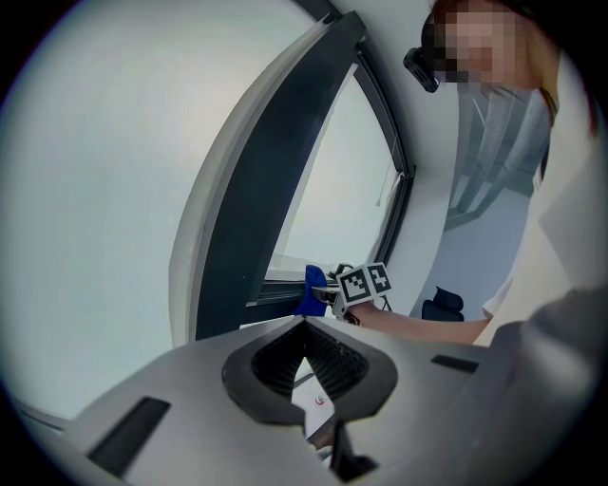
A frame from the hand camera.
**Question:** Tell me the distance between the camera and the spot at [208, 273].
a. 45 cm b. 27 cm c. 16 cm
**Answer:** c

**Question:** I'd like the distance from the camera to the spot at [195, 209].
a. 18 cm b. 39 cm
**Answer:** a

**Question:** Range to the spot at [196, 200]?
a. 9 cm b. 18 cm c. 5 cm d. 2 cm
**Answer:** b

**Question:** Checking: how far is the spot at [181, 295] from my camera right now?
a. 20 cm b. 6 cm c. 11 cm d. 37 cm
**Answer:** a

